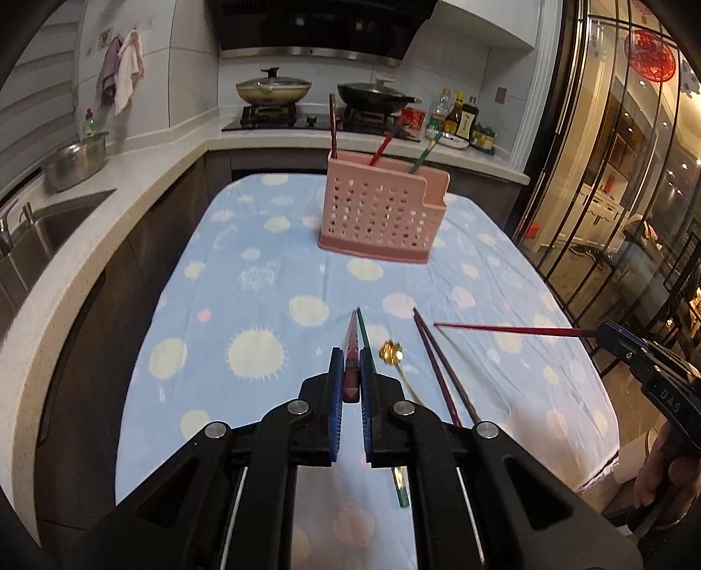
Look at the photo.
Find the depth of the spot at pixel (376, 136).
~88.2 cm.
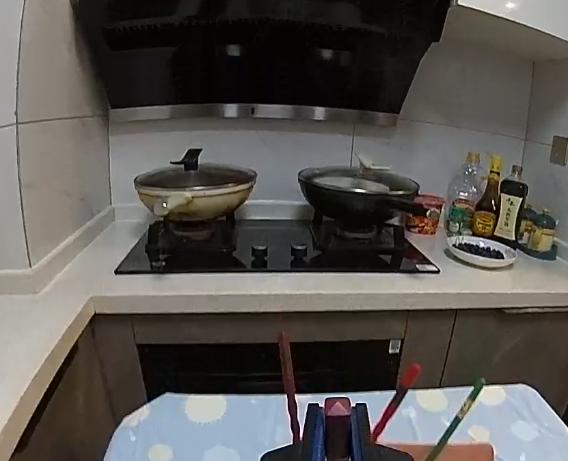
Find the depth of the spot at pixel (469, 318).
~88.8 cm.
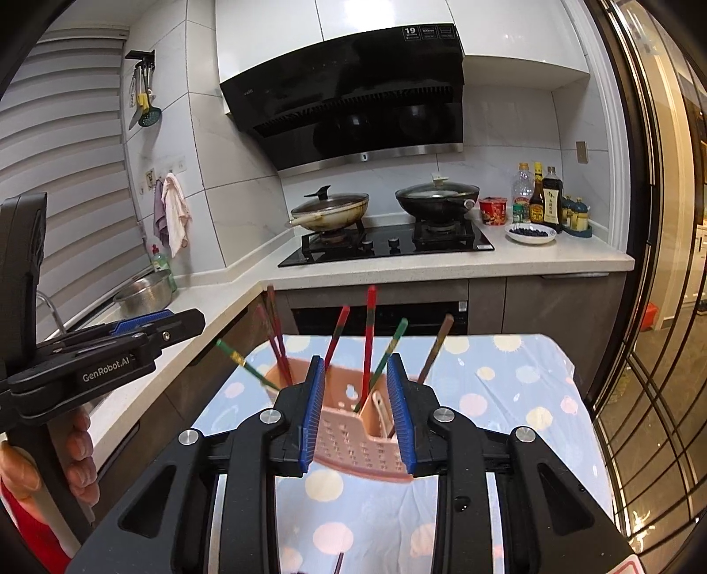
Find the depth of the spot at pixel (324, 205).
~97.6 cm.
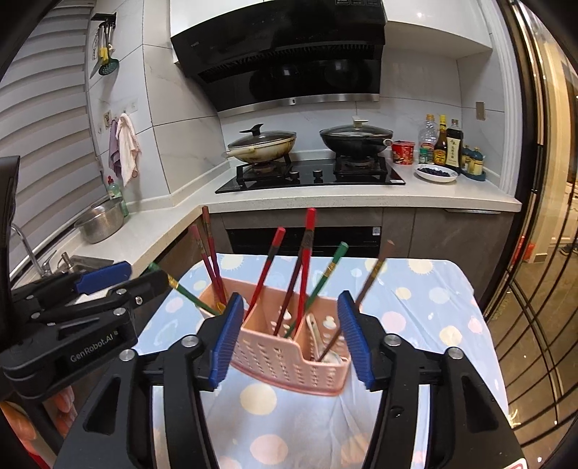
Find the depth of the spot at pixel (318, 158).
~119.7 cm.
